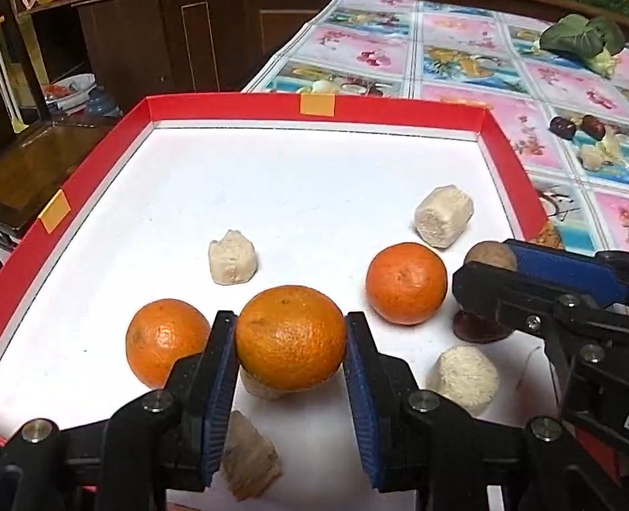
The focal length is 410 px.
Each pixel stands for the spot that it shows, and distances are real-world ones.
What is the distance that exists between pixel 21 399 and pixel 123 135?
19.0 cm

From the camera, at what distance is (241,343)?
0.353 feet

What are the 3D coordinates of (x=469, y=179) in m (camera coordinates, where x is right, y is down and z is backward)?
(0.100, -0.047, -0.250)

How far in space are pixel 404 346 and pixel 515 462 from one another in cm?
9.8

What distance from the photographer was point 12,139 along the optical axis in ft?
2.793

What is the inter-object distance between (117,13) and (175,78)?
0.355 metres

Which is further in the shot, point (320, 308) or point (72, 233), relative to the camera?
point (72, 233)

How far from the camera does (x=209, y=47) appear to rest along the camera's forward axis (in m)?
1.390

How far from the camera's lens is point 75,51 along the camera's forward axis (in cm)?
167.0

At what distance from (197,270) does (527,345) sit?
159 mm

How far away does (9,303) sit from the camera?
6.41 inches

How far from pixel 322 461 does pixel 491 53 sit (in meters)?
0.541

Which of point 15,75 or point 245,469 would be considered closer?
point 245,469

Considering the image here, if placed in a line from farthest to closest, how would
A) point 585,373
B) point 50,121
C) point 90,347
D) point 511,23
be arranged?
point 50,121
point 511,23
point 90,347
point 585,373

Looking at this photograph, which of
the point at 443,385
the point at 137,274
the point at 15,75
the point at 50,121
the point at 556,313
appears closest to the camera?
the point at 556,313

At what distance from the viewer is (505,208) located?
22.6 cm

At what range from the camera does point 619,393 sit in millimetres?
67

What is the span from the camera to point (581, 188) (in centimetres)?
26.8

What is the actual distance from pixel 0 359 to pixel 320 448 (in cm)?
15.5

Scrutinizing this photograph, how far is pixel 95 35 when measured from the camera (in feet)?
4.296

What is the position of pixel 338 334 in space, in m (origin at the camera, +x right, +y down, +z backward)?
(0.007, 0.022, -0.112)

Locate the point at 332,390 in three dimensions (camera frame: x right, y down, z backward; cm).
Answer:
(0.7, 5.2, -15.3)

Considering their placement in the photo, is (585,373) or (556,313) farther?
(556,313)
